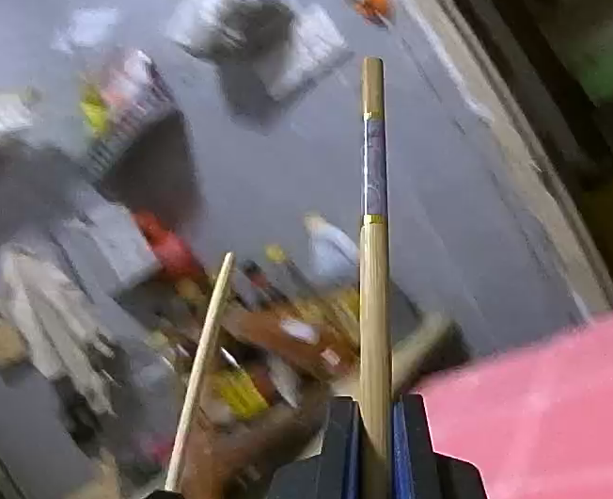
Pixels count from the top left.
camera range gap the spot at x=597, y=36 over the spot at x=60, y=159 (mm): 579
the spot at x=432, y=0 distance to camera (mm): 815
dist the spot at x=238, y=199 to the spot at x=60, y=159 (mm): 422
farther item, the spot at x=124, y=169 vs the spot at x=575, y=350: spot at x=124, y=169
